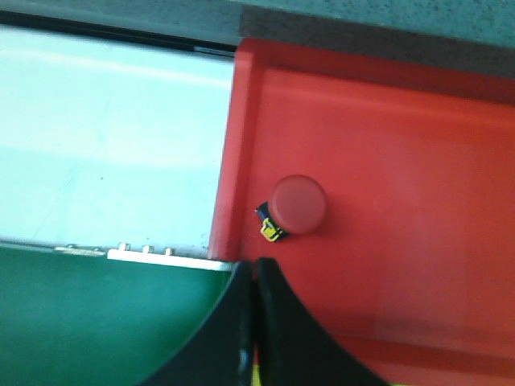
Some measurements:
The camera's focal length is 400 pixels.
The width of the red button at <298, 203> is 38 millimetres.
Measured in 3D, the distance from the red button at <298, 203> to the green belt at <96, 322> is 141 millimetres.
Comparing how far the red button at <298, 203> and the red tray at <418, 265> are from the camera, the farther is the red tray.
